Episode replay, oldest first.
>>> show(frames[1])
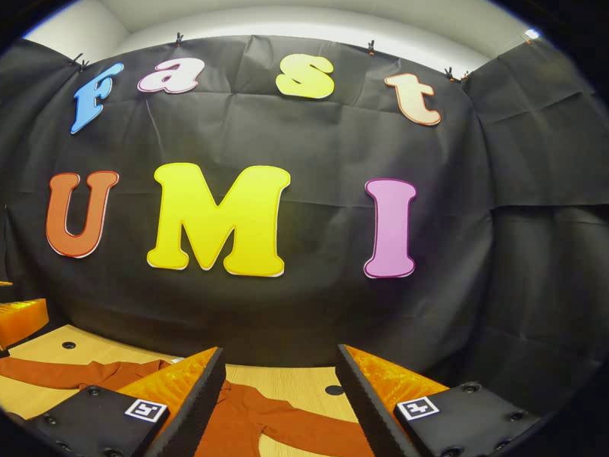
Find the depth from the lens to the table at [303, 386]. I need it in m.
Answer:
0.547
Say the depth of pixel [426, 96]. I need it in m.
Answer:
0.776
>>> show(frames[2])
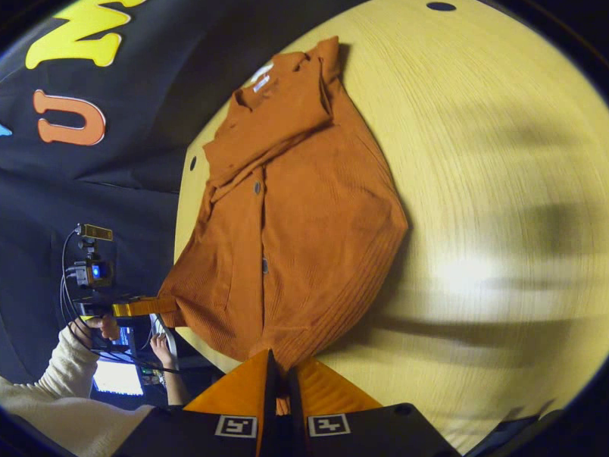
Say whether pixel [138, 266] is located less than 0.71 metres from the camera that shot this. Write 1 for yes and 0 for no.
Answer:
0
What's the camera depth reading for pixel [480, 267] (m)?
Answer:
0.137
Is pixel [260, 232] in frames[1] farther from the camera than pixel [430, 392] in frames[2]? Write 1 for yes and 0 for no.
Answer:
1
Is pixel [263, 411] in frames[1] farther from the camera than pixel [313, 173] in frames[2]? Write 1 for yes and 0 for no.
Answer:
1
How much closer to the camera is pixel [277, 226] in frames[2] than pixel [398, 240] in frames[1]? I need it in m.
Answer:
0.360
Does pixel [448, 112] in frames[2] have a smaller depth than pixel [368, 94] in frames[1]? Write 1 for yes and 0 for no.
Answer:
1
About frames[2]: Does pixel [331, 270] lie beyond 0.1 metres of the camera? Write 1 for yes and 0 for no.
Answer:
1
